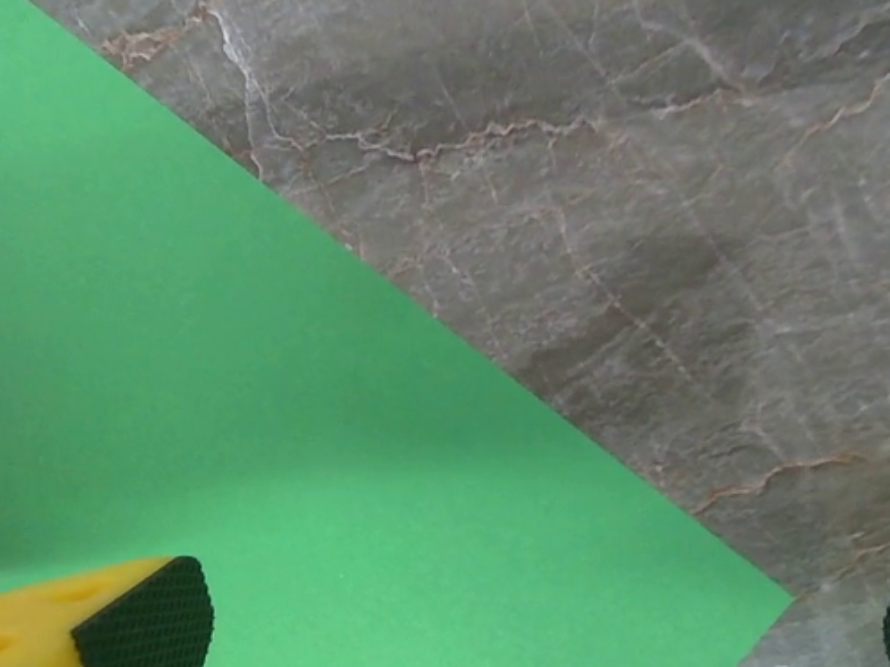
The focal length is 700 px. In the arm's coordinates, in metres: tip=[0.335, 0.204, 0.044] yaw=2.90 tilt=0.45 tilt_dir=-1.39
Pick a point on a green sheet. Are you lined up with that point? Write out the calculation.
Green sheet: pixel (449, 583)
Going straight down, the gripper lands at: (580, 524)
Offset right in the picture ≈ -0.024 m
Offset up in the picture ≈ -0.013 m
Picture right, in the arm's axes = (cos(yaw), sin(yaw)) = (cos(2.90), sin(2.90)) = (-0.971, 0.239)
Picture up, in the arm's axes = (-sin(yaw), cos(yaw)) = (-0.239, -0.971)
Move = offset right × picture right + offset up × picture up = -0.024 × (-0.971, 0.239) + (-0.013) × (-0.239, -0.971) = (0.026, 0.007) m
Goal = tip + move = (0.335, 0.204) + (0.026, 0.007) = (0.361, 0.211) m
Distance to move = √(0.026² + 0.007²) = 0.027 m
Lined up (within 0.02 m)? 0.027 ≥ 0.02, so no
